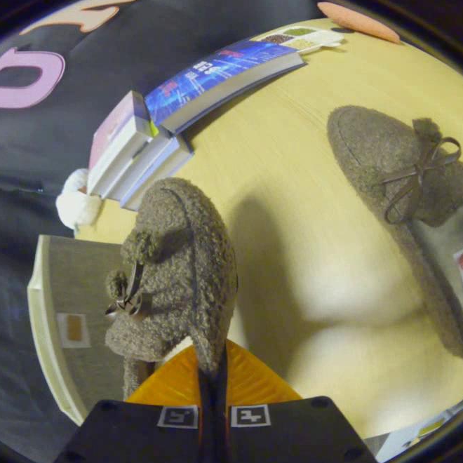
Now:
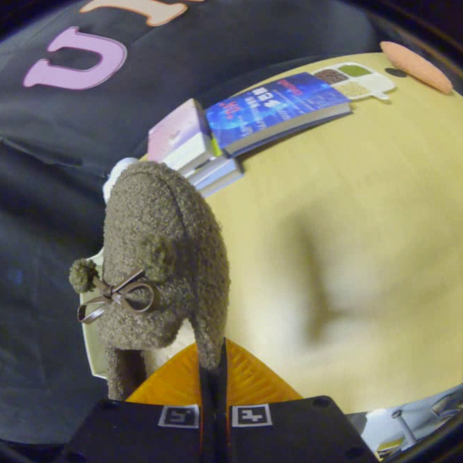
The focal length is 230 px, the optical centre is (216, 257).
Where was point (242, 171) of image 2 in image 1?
[191, 150]
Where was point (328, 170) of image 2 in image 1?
[294, 123]
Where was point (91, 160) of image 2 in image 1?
[49, 180]
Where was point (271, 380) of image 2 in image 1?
on the gripper
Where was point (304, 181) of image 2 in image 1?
[266, 142]
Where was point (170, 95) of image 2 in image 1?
[112, 96]
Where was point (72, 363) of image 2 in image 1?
hidden
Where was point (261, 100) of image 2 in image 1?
[200, 71]
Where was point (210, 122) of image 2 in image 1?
[148, 105]
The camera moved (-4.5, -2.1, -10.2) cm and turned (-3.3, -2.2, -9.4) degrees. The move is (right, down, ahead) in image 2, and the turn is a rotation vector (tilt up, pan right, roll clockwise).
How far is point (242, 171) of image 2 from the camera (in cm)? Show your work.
Match in image 1: (191, 150)
Lens distortion: too large to triangulate
Estimated depth ≈ 41.6 cm
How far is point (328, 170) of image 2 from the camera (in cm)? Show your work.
Match in image 1: (294, 123)
Lens distortion: too large to triangulate
Estimated depth ≈ 30.9 cm
